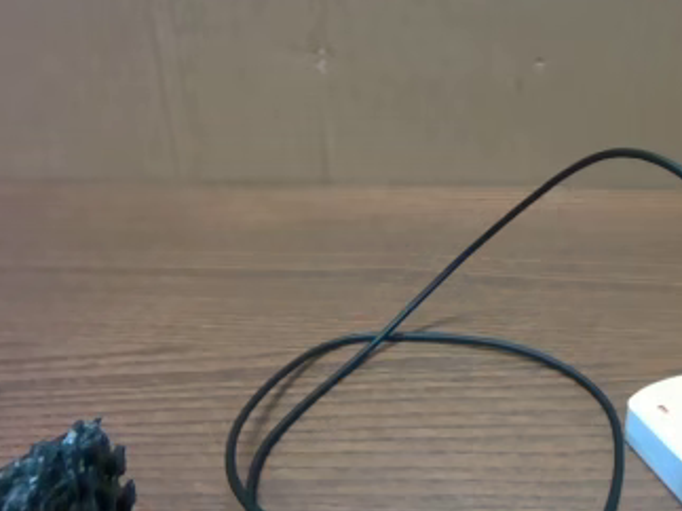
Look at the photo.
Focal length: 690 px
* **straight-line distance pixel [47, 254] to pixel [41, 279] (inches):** 1.6
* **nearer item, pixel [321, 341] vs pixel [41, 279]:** pixel [321, 341]
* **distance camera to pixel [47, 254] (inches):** 22.9
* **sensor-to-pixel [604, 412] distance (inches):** 13.8
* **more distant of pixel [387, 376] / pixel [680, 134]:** pixel [680, 134]
